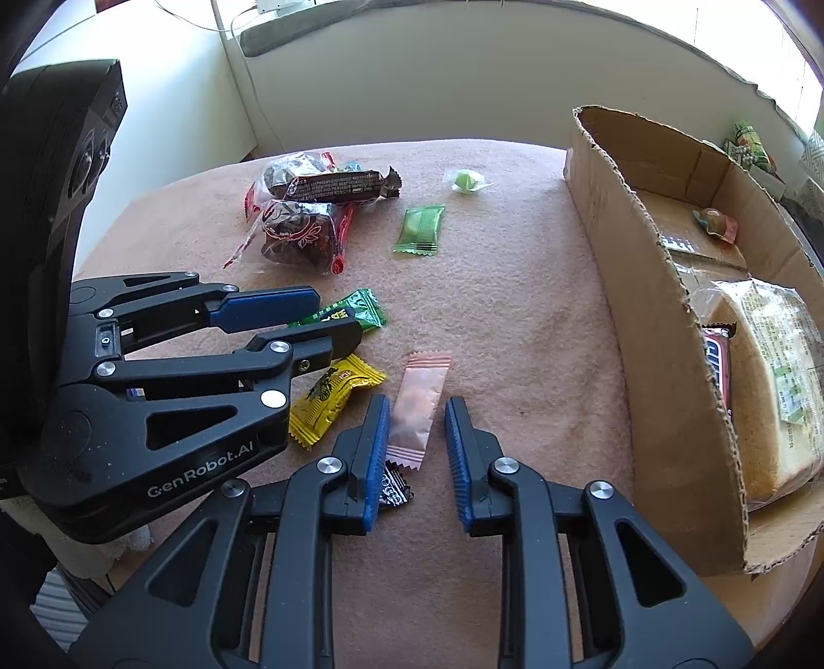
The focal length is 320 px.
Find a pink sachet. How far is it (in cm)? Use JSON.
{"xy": [419, 402], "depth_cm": 12.3}
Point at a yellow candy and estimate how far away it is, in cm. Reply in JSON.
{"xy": [332, 395], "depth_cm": 12.7}
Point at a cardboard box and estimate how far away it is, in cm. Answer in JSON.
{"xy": [642, 288], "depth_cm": 9.6}
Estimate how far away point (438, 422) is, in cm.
12.1
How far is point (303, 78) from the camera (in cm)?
50.3
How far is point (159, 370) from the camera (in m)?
0.070
